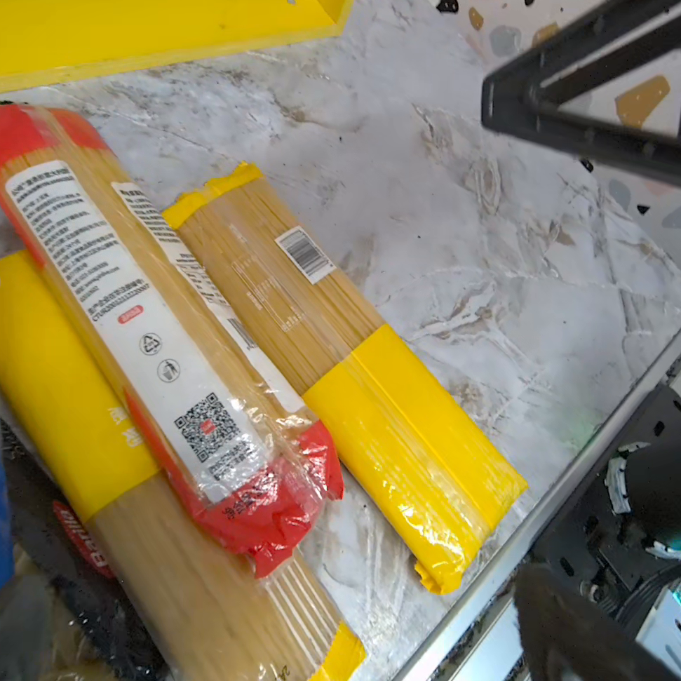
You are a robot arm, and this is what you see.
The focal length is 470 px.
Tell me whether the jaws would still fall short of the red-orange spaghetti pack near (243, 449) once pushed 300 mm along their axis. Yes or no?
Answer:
No.
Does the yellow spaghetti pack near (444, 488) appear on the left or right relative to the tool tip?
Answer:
Looks like right.
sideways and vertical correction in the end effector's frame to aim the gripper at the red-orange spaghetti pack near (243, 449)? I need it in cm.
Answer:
Move 1.7 cm to the left and 6.0 cm down.
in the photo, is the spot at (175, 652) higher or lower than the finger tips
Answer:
In the photo, the spot at (175, 652) appears lower than the finger tips.
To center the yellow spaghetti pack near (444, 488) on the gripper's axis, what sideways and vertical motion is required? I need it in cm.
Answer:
To line the gripper up with the yellow spaghetti pack near (444, 488) in its own frame, it should move 9.4 cm to the right and 10.7 cm down.
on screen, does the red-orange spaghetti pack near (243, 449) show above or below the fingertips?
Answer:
In the picture, the red-orange spaghetti pack near (243, 449) is above the fingertips.
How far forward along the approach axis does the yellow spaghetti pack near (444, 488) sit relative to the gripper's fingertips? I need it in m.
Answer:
Around 0.143 m to go.
